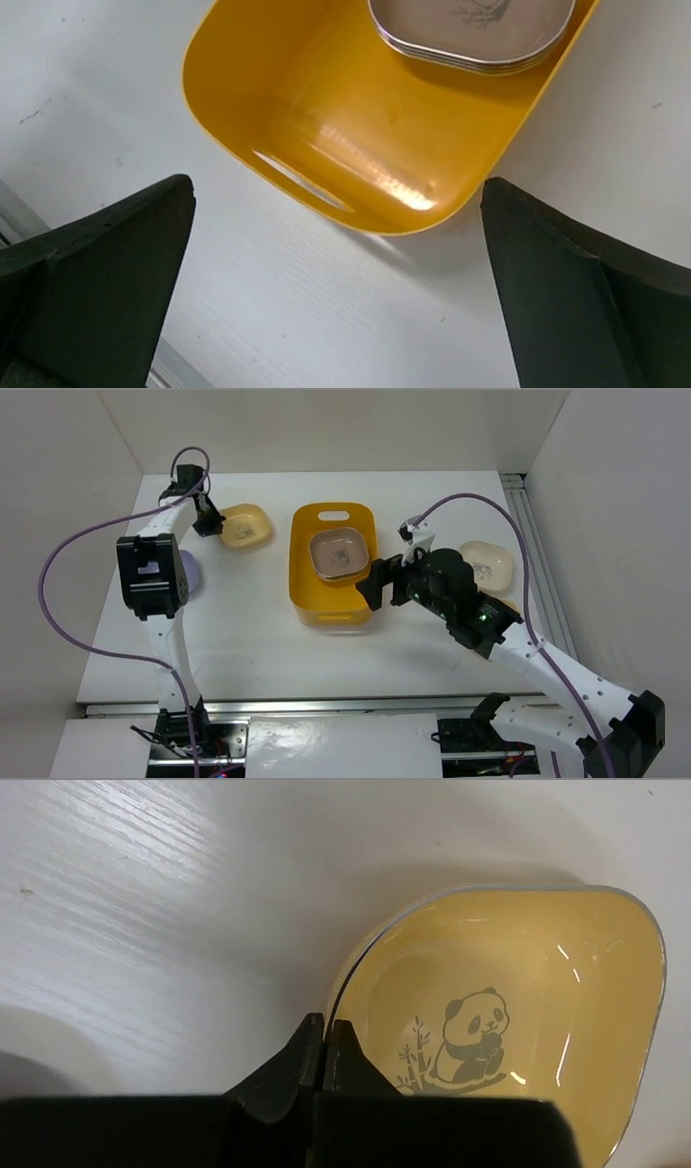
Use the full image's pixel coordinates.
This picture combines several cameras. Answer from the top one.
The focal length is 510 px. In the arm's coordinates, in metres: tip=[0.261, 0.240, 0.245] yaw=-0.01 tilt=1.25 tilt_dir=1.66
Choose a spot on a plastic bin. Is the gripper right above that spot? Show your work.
Plastic bin: pixel (344, 102)
Spot straight below the gripper: (438, 262)
Error right in the image: about -0.067 m
Error up in the image: about 0.126 m
Image right, in the arm's axes = (cos(yaw), sin(yaw)) = (cos(-0.01), sin(-0.01)) = (1.000, -0.010)
Image up, in the arm's axes = (-sin(yaw), cos(yaw)) = (0.010, 1.000)
Move = error right * image right + error up * image up = -0.067 * (1.000, -0.010) + 0.126 * (0.010, 1.000) = (-0.066, 0.127) m
Goal = tip + move = (0.261, 0.240) + (-0.066, 0.127) = (0.195, 0.367) m
Length of the move = sqrt((-0.066)^2 + 0.127^2) = 0.143 m
Lined up (within 0.02 m)? 0.143 >= 0.02, so no
